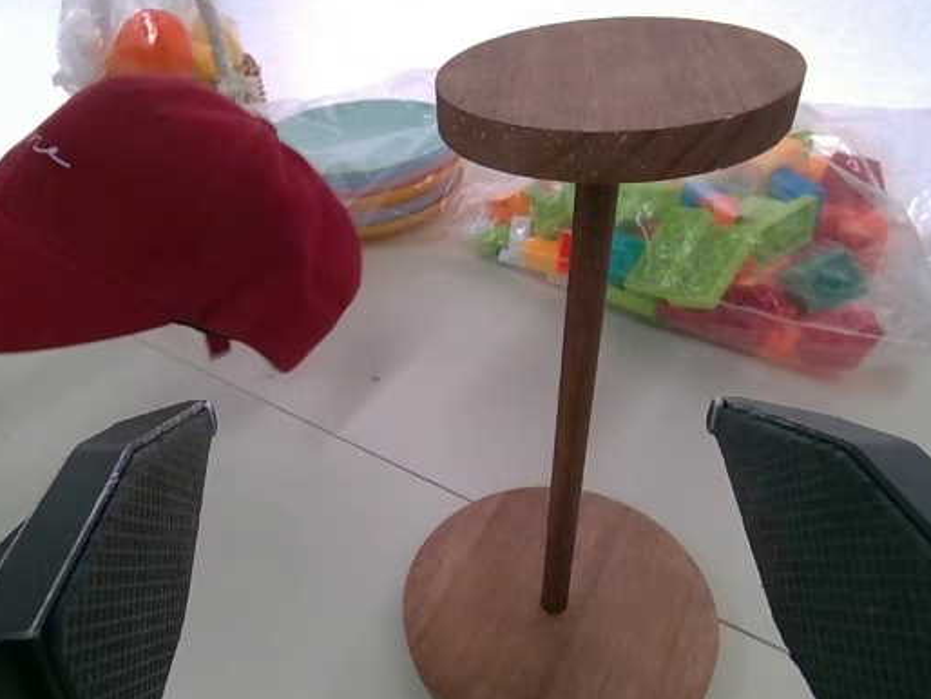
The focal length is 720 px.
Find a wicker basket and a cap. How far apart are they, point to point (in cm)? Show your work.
Wicker basket: at (239, 82), depth ≈ 73.3 cm
Cap: at (247, 258), depth ≈ 34.1 cm
Gap in the image plane ≈ 25.5 cm
Depth gap = 73.3 - 34.1 = 39.2 cm
Total distance = √(gap in the image plane² + depth gap²) = √(25.5² + 39.2²) = 46.8 cm
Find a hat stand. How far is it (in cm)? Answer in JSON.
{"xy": [560, 616], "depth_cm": 31.5}
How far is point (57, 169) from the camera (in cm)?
31.7
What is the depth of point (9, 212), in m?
0.318
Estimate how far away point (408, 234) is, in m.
0.622
